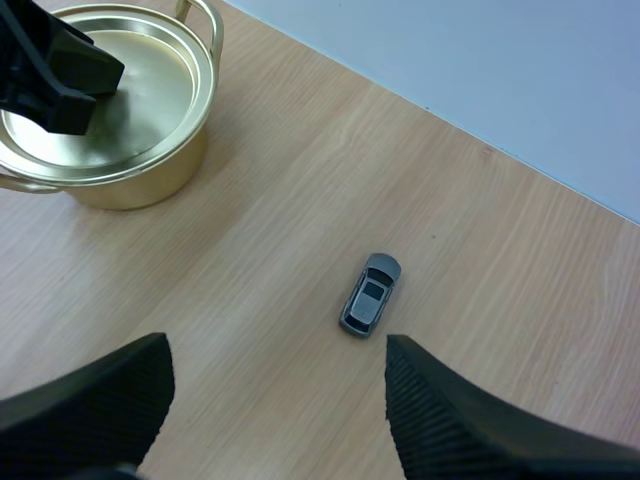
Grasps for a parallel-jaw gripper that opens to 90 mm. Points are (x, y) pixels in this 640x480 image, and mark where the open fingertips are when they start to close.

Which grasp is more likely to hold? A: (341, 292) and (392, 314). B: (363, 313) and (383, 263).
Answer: A

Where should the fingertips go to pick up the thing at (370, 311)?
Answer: [[341, 281], [399, 309]]

